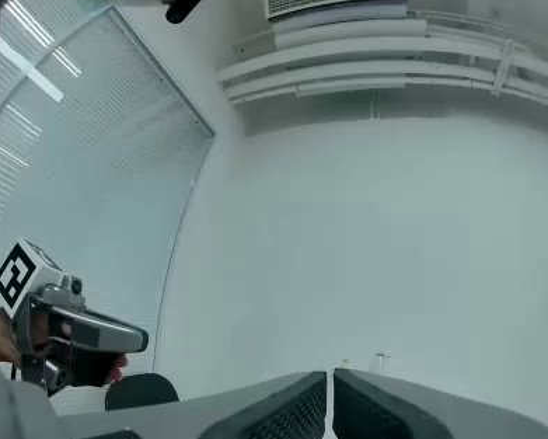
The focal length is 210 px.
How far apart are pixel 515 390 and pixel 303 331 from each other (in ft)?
3.898

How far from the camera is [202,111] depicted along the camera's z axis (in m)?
1.492

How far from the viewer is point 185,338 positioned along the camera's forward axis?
3.716 ft

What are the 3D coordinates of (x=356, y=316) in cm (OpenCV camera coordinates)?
(39.5, 47.6, 91.2)

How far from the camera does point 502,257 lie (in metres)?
0.692

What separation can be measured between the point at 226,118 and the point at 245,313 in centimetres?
145.5

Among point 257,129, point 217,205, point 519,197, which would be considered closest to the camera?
point 519,197

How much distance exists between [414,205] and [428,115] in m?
0.844

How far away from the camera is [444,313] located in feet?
2.380

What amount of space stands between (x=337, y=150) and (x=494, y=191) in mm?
1070

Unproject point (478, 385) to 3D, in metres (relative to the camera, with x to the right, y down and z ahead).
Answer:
(0.925, 0.756, 0.485)

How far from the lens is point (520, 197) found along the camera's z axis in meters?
0.761

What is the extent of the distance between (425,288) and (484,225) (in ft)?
1.747

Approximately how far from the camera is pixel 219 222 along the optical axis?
1571mm

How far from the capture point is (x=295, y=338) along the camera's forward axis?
0.987m

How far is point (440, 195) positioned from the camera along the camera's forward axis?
0.996 m

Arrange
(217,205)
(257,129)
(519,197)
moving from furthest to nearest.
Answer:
(257,129)
(217,205)
(519,197)

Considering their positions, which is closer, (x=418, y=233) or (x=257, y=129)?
(x=418, y=233)

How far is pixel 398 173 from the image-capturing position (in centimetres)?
117.2

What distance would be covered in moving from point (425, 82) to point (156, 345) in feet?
7.703

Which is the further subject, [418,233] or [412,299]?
[418,233]

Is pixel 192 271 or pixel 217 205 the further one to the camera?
pixel 217 205

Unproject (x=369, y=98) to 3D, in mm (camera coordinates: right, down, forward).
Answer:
(723, -1043, 1588)
